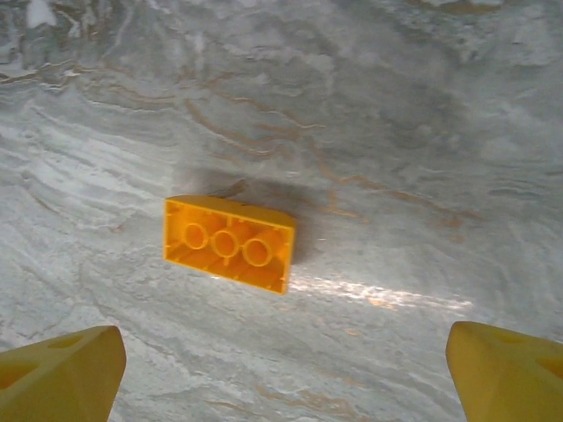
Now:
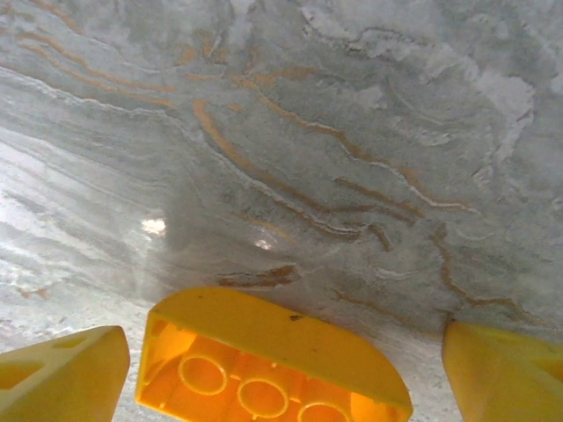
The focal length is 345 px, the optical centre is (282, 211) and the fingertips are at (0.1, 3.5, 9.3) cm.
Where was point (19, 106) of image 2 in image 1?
[108, 120]
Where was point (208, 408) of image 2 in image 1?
[199, 258]
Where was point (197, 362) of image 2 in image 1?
[191, 228]
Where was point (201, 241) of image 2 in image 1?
[197, 175]
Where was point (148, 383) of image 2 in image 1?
[169, 246]
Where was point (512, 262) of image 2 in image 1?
[352, 152]
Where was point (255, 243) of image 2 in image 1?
[223, 170]
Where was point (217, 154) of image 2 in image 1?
[198, 124]
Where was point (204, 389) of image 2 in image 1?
[196, 246]
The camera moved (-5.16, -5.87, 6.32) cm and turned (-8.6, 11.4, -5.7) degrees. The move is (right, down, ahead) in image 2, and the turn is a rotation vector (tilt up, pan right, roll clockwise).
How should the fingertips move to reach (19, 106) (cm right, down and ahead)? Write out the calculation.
Match in image 1: (108, 120)
Lens distortion: small
With the camera's turn undone = (108, 120) rotated by (8.6, -11.4, 5.7) degrees = (11, 20)
Disparity in y = 20 - 106 = -86 px
Pixels from centre = 20 - 211 = -191 px
Depth = (focal length * move down - pixels from centre * move ahead) / disparity = (345 * (-5.87) - (-191) * 6.32) / (-86) = (-2025.15 - (-1207.12)) / (-86) = -818.03 / (-86) = 9.5 cm
Right of the camera = (x - centre x) * depth / focal length = (19 - 282) * 9.5 / 345 = -7.2 cm
Down from the camera = (y - centre y) * depth / focal length = (106 - 211) * 9.5 / 345 = -2.9 cm
From the fingertips = (right, down, depth) - fingertips = (-7.2, -2.9, 9.5) - (0.1, 3.5, 9.3) = (-7.3, -6.4, 0.2) cm
Would the fingertips close on that exact spot? no
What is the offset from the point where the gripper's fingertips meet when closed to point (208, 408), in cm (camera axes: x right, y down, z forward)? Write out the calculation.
Match in image 1: (199, 258)
Lens distortion: small
With the camera's turn undone = (199, 258) rotated by (8.6, -11.4, 5.7) degrees = (121, 195)
Disparity in y = 195 - 408 = -213 px
Pixels from centre = 195 - 211 = -16 px
Depth = (focal length * move down - pixels from centre * move ahead) / disparity = (345 * (-5.87) - (-16) * 6.32) / (-213) = (-2025.15 - (-101.12)) / (-213) = -1924.03 / (-213) = 9.0 cm
Right of the camera = (x - centre x) * depth / focal length = (208 - 282) * 9.0 / 345 = -1.9 cm
Down from the camera = (y - centre y) * depth / focal length = (408 - 211) * 9.0 / 345 = 5.1 cm
From the fingertips = (right, down, depth) - fingertips = (-1.9, 5.1, 9.0) - (0.1, 3.5, 9.3) = (-2.0, 1.6, -0.3) cm
Would the fingertips close on that exact spot? maybe
